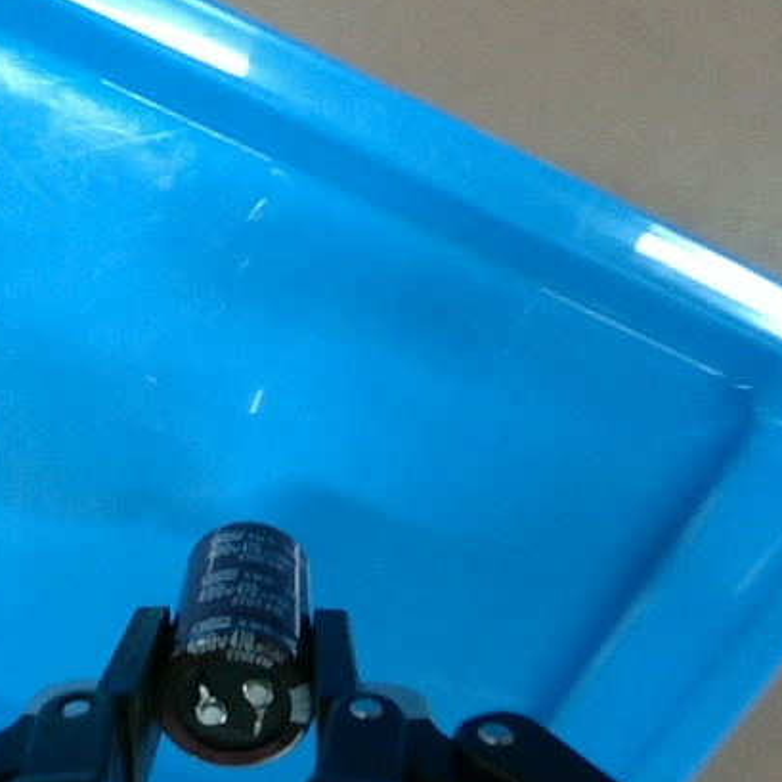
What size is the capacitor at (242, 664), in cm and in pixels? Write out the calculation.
Actual span ≈ 4.9 cm
Endpoints: (226, 766), (266, 526)
Span in pixels = √((266 - 226)² + (766 - 526)²) = 243 px
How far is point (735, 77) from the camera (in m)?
0.180
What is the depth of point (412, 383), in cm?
20.5
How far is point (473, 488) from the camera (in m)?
0.214
